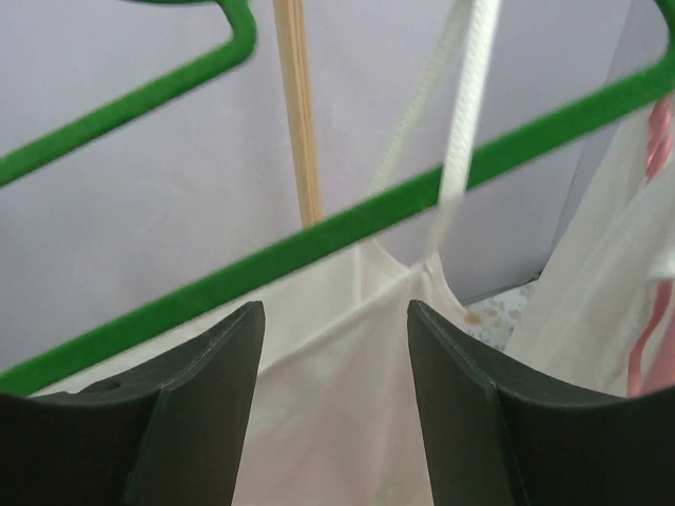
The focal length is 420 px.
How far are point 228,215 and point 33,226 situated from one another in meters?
0.21

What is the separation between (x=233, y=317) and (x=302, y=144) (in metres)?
0.29

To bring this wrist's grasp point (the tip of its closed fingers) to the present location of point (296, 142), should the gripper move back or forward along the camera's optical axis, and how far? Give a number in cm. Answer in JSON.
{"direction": "forward", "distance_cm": 23.9}

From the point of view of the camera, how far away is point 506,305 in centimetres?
72.9

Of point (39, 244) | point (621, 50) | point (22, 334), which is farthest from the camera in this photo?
point (621, 50)

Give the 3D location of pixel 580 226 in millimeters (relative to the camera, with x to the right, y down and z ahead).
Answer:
(237, -31, 401)

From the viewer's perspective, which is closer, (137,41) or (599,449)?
(599,449)

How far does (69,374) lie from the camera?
14.4cm

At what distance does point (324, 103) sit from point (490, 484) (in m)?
0.47

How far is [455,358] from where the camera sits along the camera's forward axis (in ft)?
0.30

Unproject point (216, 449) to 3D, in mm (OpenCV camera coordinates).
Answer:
(-27, 43, 93)

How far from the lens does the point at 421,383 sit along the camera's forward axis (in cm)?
12.3

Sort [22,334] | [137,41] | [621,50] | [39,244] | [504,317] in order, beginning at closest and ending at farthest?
[137,41]
[39,244]
[22,334]
[621,50]
[504,317]

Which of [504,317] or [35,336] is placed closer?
[35,336]

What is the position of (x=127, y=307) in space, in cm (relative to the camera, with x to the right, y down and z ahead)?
(-27.8, 6.5, 54.2)

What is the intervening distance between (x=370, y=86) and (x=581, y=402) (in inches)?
18.91

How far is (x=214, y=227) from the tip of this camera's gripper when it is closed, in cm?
40.7

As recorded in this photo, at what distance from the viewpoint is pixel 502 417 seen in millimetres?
63

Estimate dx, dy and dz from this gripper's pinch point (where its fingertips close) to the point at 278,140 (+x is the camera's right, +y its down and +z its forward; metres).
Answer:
(-0.068, -0.157, 0.337)

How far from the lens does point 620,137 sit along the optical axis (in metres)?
0.36

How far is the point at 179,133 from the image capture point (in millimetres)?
444

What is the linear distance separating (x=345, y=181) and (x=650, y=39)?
436 millimetres

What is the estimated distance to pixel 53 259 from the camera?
18.55 inches

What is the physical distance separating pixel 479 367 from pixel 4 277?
1.812 feet

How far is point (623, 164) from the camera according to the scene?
1.152 feet

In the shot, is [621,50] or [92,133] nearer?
[92,133]

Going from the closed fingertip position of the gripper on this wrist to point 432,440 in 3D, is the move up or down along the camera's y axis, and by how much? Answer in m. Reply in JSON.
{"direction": "down", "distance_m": 0.029}
